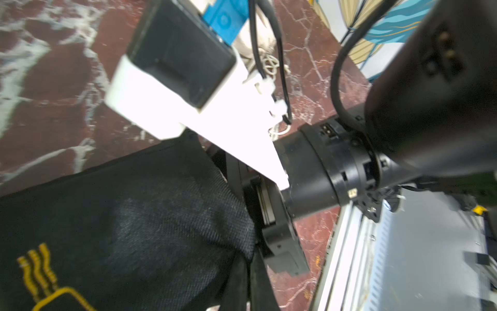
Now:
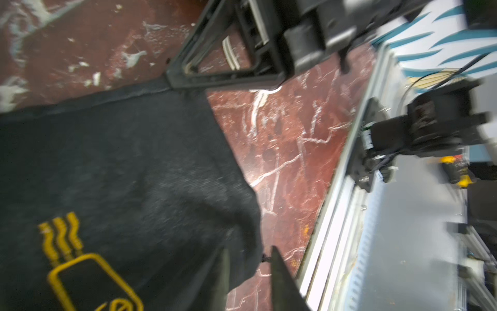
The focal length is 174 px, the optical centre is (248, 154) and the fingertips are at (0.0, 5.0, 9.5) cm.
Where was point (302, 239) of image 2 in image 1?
[314, 270]
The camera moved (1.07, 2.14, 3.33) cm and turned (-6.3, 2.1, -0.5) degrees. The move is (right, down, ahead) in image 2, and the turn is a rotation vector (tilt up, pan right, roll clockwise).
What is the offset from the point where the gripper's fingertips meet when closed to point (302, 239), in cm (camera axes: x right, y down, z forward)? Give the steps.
In image 1: (314, 270)
Lens distortion: small
Without the rotation = (314, 270) rotated by (6.3, -2.1, 0.5) degrees = (302, 243)
Disparity in y = 243 - 239 = 4 px, too small to triangulate
Estimated depth: about 25.4 cm
Right of the camera: about 7.9 cm
Down from the camera: about 11.5 cm
From the fingertips = (right, down, depth) - fingertips = (7.9, 11.5, 25.4) - (0.0, 5.0, 9.5) = (7.9, 6.5, 15.9) cm
Is that point where the fingertips would close? no
